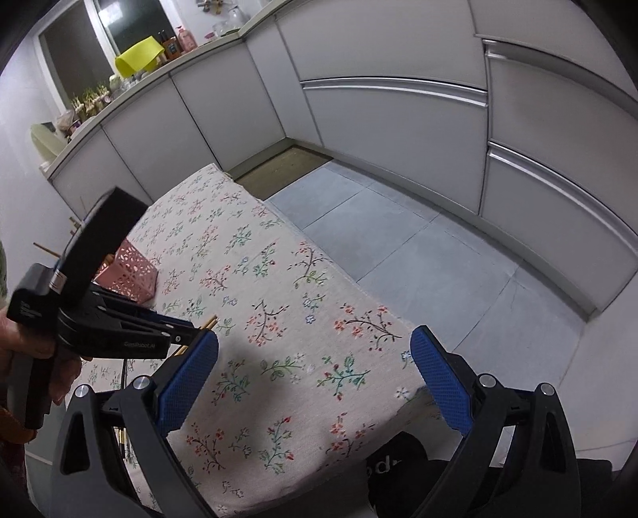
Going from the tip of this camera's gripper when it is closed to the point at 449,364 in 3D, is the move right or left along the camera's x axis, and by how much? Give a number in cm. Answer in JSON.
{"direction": "right", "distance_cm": 4.9}

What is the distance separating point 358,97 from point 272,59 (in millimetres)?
510

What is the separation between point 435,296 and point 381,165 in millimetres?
473

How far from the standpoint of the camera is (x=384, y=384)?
17.2cm

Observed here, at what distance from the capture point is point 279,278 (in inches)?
11.01

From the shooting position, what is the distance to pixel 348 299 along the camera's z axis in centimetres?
23.1

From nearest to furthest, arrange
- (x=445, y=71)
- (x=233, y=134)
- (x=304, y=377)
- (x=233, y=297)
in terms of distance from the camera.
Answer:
(x=304, y=377), (x=233, y=297), (x=445, y=71), (x=233, y=134)

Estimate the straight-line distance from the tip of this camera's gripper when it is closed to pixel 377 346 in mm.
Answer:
88

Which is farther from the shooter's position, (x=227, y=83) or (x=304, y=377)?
(x=227, y=83)

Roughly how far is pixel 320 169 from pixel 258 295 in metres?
0.908

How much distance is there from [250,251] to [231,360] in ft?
0.500

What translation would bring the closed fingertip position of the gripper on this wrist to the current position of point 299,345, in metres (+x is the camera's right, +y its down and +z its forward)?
(-0.016, 0.039, 0.090)

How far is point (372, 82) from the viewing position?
513mm

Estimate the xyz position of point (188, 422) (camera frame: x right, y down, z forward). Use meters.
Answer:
(-0.133, 0.168, 0.194)

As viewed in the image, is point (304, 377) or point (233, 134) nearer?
point (304, 377)

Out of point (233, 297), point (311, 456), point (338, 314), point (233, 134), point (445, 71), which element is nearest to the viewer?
point (311, 456)

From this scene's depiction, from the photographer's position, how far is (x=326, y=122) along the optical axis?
84.0 centimetres

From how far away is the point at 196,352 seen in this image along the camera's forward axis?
8.7cm

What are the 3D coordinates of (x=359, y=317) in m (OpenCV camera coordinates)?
(0.040, 0.048, 0.215)

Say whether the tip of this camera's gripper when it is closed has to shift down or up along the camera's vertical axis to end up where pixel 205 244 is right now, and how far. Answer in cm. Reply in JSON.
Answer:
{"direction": "up", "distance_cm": 6.8}

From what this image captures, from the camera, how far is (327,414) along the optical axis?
16.9 centimetres

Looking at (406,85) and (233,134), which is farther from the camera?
(233,134)

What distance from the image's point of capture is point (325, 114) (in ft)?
2.636

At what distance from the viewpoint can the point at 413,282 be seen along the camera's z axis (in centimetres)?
57.5

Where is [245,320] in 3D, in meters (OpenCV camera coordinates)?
(-0.076, 0.062, 0.258)

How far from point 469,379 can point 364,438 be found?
0.131 metres

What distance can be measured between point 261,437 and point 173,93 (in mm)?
1283
